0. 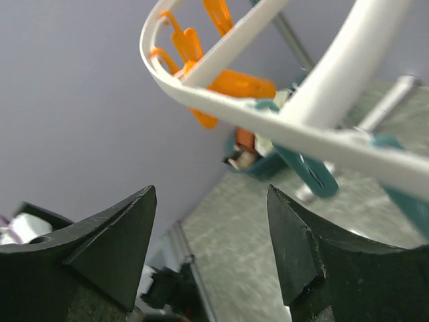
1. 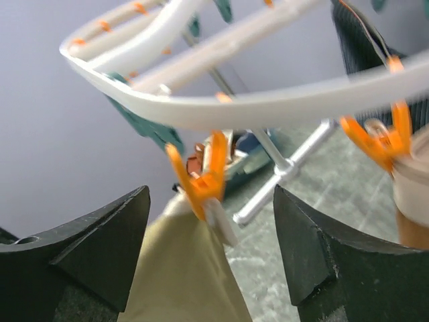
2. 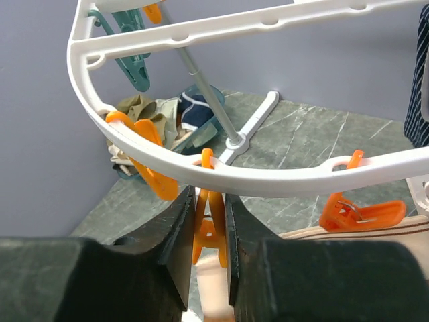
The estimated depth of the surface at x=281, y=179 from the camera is 10.3 cm.
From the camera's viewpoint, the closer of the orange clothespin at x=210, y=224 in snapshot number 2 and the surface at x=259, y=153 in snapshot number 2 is the orange clothespin at x=210, y=224 in snapshot number 2.
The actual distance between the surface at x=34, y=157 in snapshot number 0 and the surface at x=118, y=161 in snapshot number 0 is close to 21.4 cm.
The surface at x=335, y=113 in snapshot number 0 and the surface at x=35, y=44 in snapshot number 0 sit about 74.6 cm from each other.
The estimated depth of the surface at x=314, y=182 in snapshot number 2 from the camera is 10.6 cm.
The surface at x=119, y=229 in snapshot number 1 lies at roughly 10.2 cm from the camera.
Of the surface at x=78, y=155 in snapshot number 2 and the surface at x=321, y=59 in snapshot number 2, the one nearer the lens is the surface at x=321, y=59 in snapshot number 2.
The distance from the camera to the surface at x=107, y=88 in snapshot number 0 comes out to 70.5 cm.
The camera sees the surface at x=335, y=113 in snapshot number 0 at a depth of 10.7 cm.
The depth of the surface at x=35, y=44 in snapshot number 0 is 61.6 cm.
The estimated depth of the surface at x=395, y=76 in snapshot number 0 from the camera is 63.3 cm.
